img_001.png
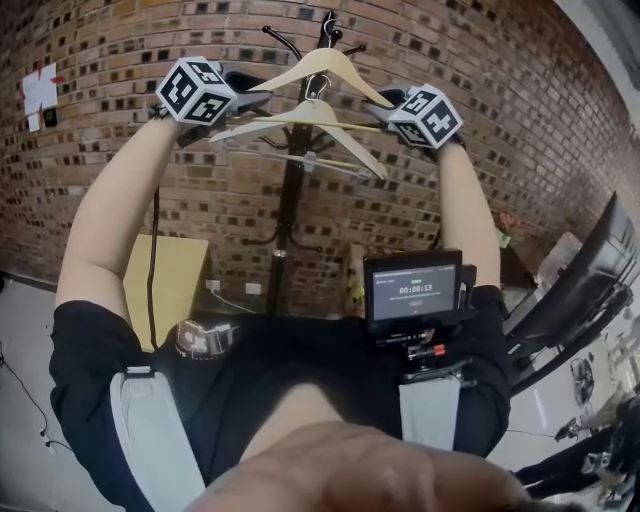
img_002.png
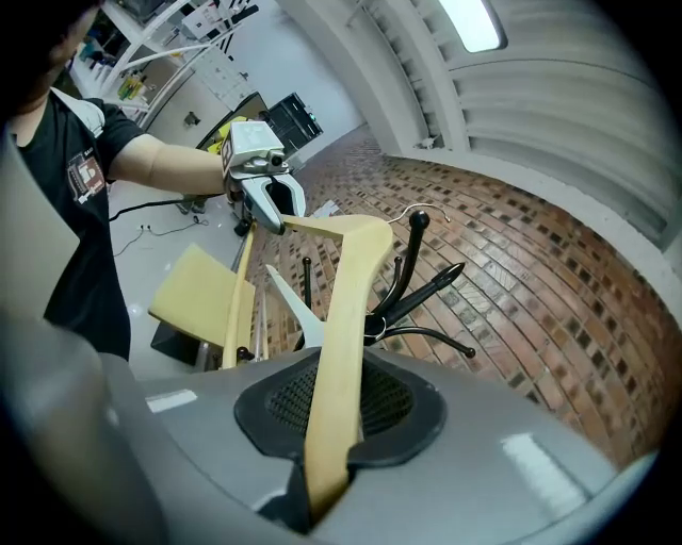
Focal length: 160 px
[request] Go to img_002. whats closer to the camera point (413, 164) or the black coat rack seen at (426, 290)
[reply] black coat rack seen at (426, 290)
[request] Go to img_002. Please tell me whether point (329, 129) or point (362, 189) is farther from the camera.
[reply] point (329, 129)
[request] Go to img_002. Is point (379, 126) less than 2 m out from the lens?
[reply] yes
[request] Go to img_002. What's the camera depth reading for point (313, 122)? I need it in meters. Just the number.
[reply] 4.54
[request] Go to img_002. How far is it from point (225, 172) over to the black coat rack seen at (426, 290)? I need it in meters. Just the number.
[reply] 0.39
